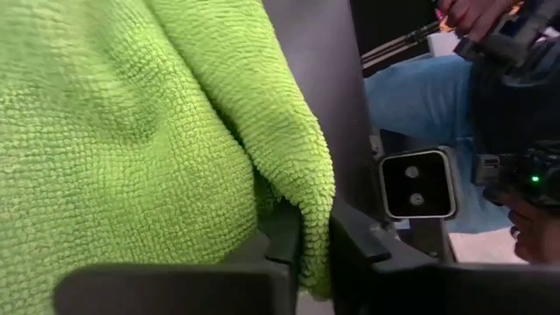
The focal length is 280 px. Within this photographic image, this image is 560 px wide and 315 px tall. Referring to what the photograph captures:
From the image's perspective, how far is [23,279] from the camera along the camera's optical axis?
0.210ft

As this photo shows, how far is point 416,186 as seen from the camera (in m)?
0.186

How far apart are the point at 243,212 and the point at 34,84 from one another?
2.58 inches

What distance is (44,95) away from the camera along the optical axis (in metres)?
0.070

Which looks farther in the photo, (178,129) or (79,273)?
(178,129)

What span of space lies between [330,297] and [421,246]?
0.136m

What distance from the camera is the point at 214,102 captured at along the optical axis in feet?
0.320

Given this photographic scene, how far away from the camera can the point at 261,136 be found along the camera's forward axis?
96mm

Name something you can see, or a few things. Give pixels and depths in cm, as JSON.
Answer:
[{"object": "green cloth", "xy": [157, 132], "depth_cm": 8.7}]

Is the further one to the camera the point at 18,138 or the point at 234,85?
the point at 234,85

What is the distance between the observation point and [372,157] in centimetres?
21.0

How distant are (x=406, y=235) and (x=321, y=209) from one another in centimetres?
13.9

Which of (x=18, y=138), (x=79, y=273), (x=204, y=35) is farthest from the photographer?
(x=204, y=35)

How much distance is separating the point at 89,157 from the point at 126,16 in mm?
43

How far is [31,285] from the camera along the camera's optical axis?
6.4cm

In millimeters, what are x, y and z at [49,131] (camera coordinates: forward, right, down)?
(70, -58, -7)

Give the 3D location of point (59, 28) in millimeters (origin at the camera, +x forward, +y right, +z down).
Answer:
(73, -58, -34)

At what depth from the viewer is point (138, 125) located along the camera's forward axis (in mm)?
84
